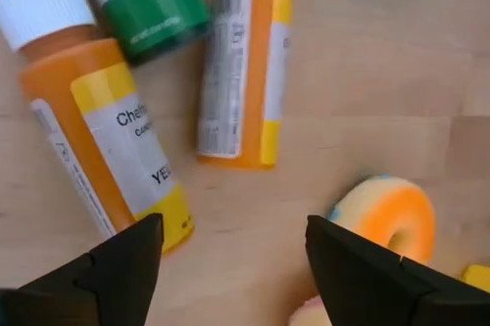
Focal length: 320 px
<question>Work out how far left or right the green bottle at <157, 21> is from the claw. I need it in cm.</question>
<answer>left: 2.5</answer>
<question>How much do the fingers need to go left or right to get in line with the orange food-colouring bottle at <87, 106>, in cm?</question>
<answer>left: 4.5</answer>
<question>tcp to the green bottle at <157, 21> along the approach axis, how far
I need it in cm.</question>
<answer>1.8</answer>
